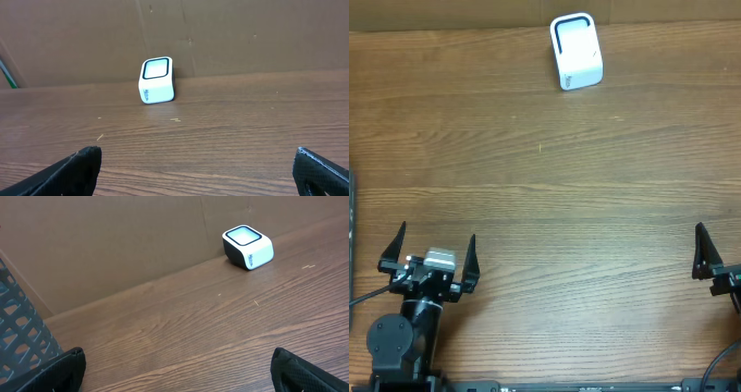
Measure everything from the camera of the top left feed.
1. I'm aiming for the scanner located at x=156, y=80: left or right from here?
left
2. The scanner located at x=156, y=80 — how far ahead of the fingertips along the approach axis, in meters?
That'd be 0.408 m.
